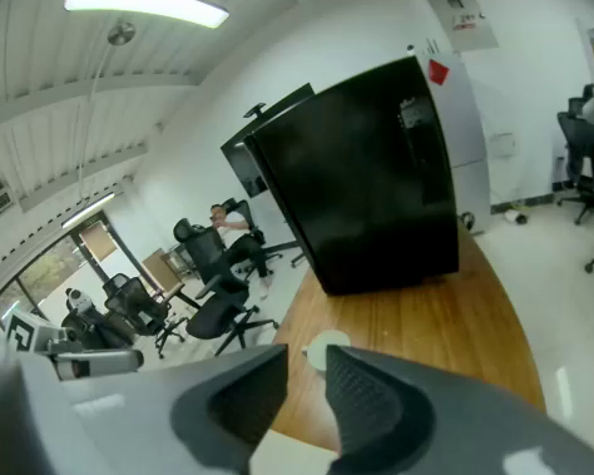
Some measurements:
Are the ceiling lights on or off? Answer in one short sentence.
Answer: The ceiling lights are on.
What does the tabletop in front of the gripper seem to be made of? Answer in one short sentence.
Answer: The tabletop seems to be made of wood or a wood-look material.
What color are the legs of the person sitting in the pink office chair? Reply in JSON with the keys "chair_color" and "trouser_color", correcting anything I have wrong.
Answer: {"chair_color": "black, not pink", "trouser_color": "black"}
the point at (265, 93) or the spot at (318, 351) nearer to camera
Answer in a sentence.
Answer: That would be the spot at (318, 351).
